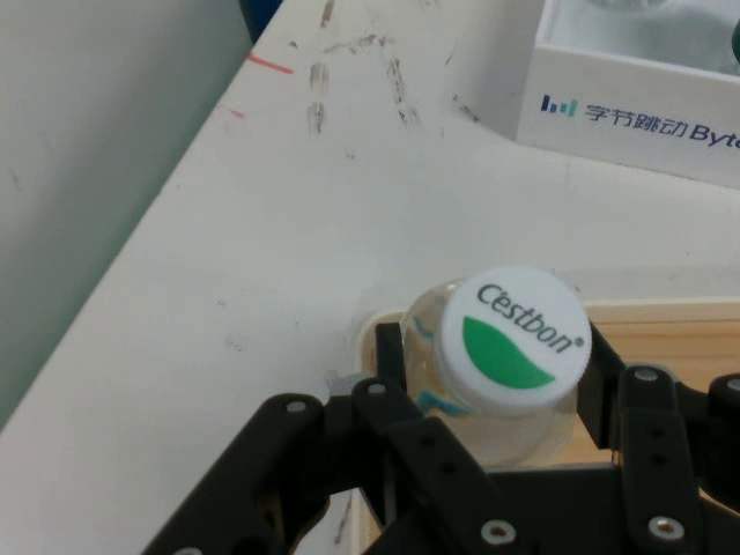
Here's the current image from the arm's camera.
Operator: what is distance between the spot at column 398, row 408 and the white cap at column 515, row 339
Measure in centimeters. Leave out the unit.
Robot: 4.2
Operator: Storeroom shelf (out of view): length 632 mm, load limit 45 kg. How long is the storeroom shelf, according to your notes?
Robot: 632 mm
Operator: Which is further off, the white cap at column 515, row 339 or the spot at column 143, row 63?
Robot: spot at column 143, row 63
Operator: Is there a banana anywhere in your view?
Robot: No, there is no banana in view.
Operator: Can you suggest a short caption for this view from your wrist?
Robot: Gripper around a capped bottle
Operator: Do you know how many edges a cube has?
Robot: A cube has 12 edges.
Operator: how far past the spot at column 172, row 382 is the spot at column 304, row 138, depth-wise
Measure in centimeters. Leave out the unit.
Robot: 5.8
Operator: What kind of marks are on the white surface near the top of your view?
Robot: There are dark scuffs and smudges, along with a couple of short red streaks.
